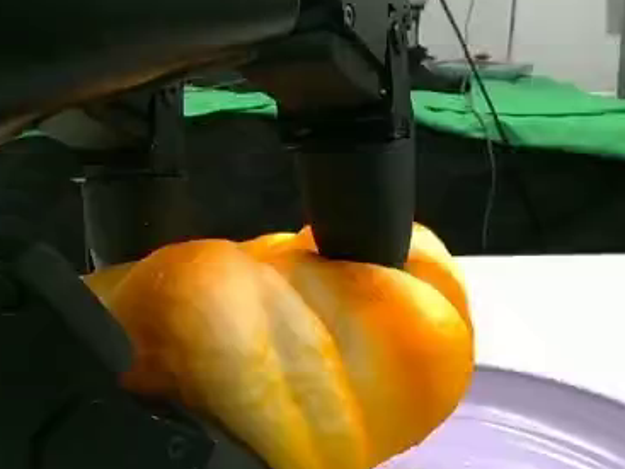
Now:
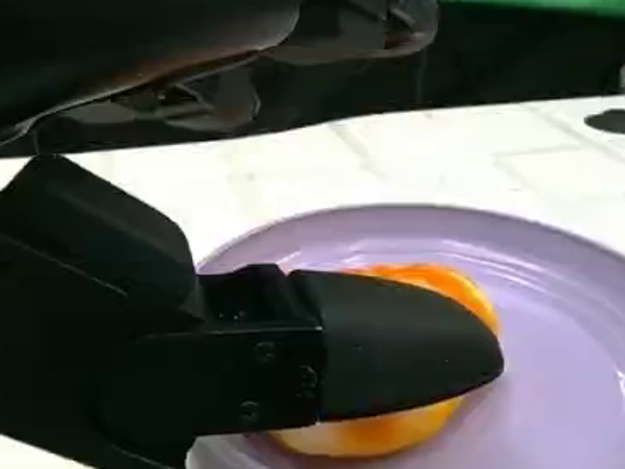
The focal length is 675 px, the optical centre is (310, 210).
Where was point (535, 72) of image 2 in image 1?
[611, 223]
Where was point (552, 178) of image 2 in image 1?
out of view
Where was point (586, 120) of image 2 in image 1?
out of view
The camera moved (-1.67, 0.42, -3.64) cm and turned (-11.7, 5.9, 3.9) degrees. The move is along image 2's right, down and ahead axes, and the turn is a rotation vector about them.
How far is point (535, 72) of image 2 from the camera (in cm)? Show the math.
Match in image 1: (611, 223)
Lens distortion: small
Corrected for the turn = (611, 223) rotated by (11.7, -5.9, -3.9) degrees = (531, 68)
Disparity in x = 531 − 535 = -4 px, too small to triangulate
Estimated depth ≈ 84.6 cm
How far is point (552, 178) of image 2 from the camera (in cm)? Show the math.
Match in image 1: out of view, so can't triangulate
Estimated depth ≈ 45.2 cm
